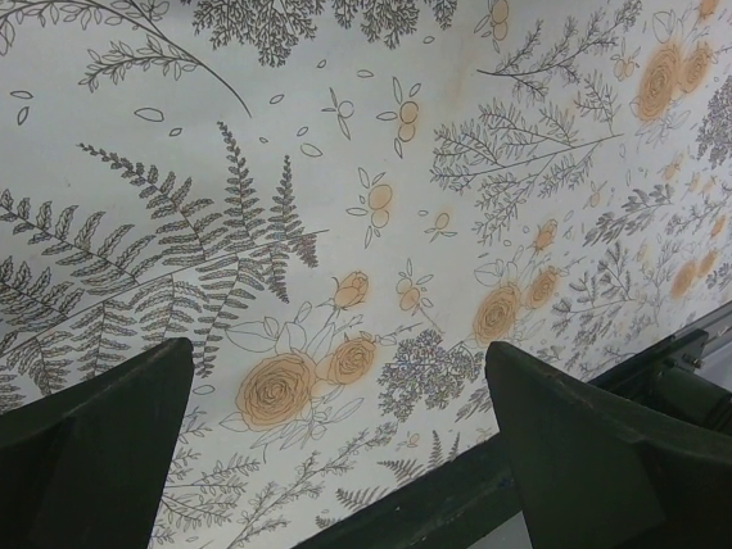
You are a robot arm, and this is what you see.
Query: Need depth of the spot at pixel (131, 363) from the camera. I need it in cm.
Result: Maybe 11.7 cm.
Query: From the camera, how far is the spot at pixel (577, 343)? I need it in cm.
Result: Maybe 38.8 cm.
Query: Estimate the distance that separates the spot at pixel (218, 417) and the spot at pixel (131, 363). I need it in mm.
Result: The distance is about 106 mm.
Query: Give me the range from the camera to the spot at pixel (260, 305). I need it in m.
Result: I'd say 0.205 m.
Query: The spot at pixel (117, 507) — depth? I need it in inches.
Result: 3.9 in, roughly.
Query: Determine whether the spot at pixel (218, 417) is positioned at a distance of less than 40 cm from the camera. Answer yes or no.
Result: yes
